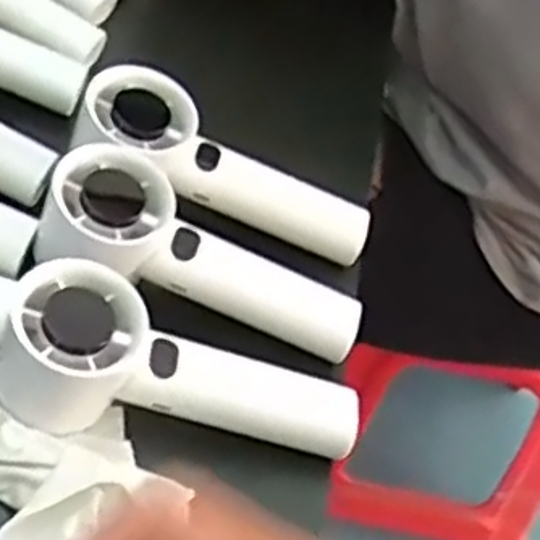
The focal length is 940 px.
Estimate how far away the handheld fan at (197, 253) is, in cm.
44.6
